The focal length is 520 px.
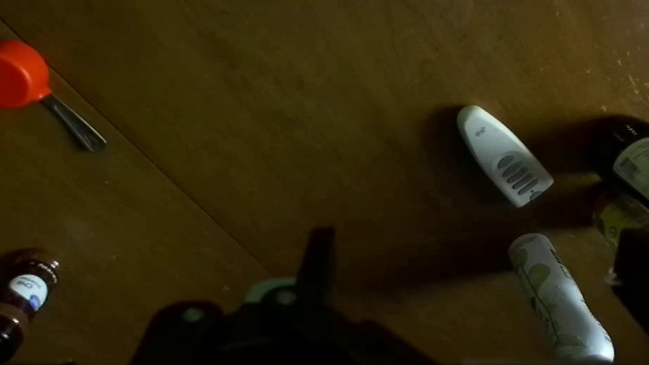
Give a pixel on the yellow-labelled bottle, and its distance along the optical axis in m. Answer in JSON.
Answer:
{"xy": [616, 216], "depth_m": 0.510}

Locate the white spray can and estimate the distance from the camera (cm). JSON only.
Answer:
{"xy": [559, 298], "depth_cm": 50.1}

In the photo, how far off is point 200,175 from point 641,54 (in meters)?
0.460

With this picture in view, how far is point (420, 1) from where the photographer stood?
467 millimetres

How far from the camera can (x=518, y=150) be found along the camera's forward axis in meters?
0.519

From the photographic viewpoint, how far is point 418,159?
54.3 cm

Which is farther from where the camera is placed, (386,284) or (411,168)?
(386,284)

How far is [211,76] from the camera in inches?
19.67

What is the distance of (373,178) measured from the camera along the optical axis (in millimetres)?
554

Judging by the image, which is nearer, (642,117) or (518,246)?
(642,117)

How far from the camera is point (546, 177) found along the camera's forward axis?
1.774ft

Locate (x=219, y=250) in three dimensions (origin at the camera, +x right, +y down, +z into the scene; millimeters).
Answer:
(-116, 76, 592)

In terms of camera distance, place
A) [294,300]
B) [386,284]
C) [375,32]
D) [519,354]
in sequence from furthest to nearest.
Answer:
[519,354], [386,284], [375,32], [294,300]

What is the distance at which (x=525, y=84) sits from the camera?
1.653 ft

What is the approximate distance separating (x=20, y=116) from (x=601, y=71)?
560mm

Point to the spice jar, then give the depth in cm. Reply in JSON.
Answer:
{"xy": [8, 309], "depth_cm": 50.9}

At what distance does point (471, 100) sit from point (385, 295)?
0.264 m

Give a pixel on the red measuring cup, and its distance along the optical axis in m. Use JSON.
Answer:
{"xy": [8, 74], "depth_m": 0.460}

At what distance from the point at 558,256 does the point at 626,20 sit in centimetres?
26.0

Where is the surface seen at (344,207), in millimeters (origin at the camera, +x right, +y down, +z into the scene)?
(23, 28, 569)

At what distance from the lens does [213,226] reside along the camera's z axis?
0.577 m
